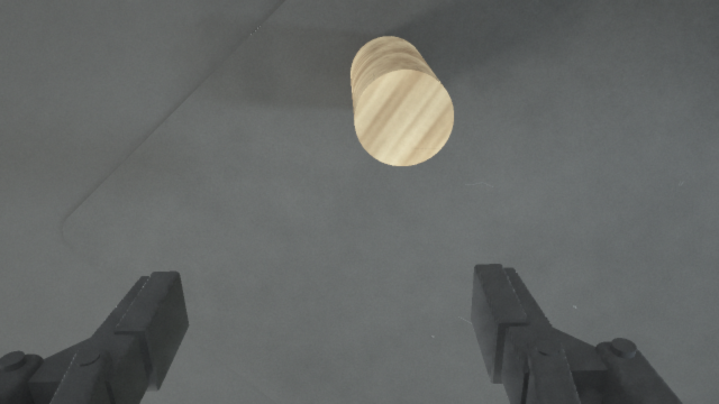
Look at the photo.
<question>Along the gripper's pointing direction, how far is the fingertip plane from the cylinder?</question>
<answer>39 millimeters</answer>
<question>Determine whether the spot at pixel <381, 138> or the spot at pixel <225, 97> is closer to the gripper's fingertip.</question>
<answer>The spot at pixel <381, 138></answer>
<question>Along the approach direction, how far must the gripper still advance to reach the spot at pixel <689, 5>?</question>
<answer>105 millimeters</answer>
